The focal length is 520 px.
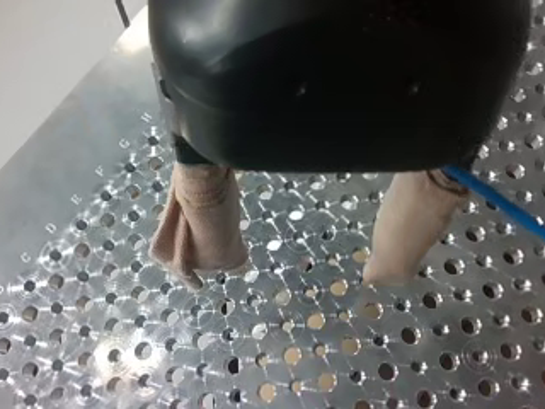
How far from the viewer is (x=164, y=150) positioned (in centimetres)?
28.8

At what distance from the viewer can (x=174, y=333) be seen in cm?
25.1

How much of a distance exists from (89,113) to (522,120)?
0.238 meters

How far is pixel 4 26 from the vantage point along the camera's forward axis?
1219 millimetres

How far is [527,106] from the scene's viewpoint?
274 millimetres

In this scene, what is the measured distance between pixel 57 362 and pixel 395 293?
0.168 meters

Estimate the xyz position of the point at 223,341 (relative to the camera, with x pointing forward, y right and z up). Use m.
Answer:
(0.247, -0.023, -0.066)

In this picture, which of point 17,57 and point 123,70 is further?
point 17,57

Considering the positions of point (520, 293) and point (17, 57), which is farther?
point (17, 57)

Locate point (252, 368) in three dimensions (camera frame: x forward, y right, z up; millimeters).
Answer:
(241, -9, -77)

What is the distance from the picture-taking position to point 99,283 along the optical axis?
10.41 inches

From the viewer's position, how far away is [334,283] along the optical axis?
252mm

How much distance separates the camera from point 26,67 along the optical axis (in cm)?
117.3

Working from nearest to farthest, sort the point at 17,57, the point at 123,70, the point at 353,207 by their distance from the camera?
1. the point at 353,207
2. the point at 123,70
3. the point at 17,57

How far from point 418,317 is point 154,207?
14.6 cm

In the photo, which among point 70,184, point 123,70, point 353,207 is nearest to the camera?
point 353,207

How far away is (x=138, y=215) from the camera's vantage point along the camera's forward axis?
0.276 metres

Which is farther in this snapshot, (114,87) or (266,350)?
(114,87)

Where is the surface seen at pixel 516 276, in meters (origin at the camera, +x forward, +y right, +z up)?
(0.243, 0.116, -0.034)

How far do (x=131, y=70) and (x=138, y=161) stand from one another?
0.194ft

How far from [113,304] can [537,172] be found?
22.3 cm

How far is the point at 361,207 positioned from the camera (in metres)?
0.264

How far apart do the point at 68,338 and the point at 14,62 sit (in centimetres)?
110.9
